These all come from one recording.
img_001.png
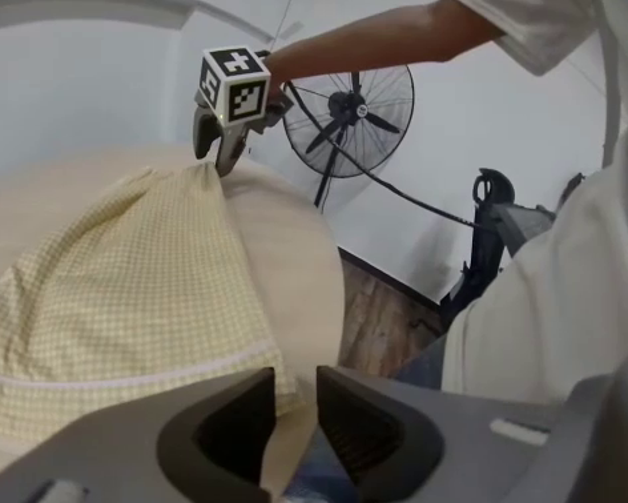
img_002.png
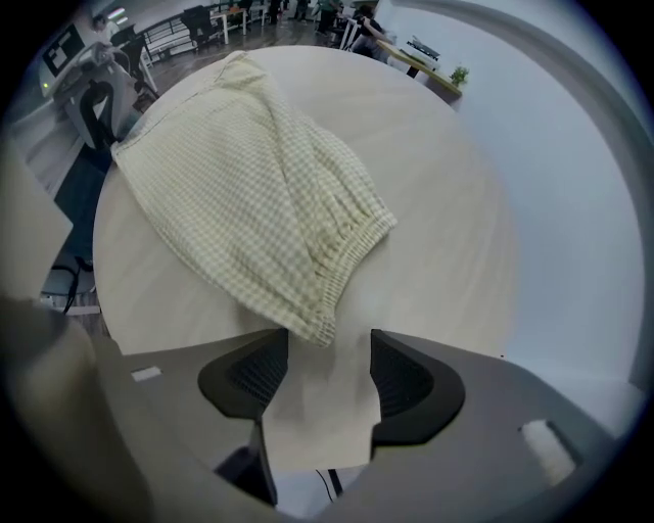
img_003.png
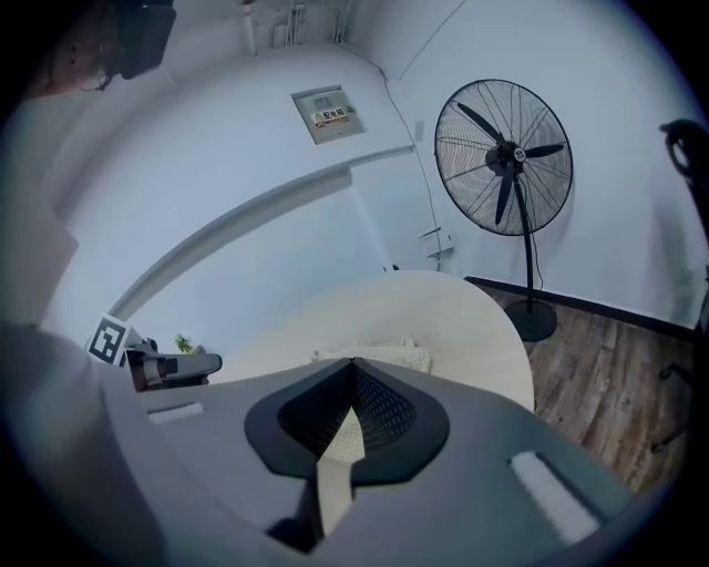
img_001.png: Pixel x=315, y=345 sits 15.7 centimeters from the camera.
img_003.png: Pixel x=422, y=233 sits 135.9 centimeters from the camera.
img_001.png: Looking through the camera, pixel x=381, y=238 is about 146.5 centimeters away.
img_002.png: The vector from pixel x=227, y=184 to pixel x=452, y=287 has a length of 24.5 centimeters.
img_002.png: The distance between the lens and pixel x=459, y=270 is 15.3 centimeters.
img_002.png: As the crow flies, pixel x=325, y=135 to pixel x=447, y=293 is 20.3 centimeters.
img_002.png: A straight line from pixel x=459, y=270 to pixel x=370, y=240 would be 13.0 centimeters long.
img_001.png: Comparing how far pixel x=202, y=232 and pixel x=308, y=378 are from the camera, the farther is pixel x=202, y=232.
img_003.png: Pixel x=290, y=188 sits 106.7 centimeters from the camera.
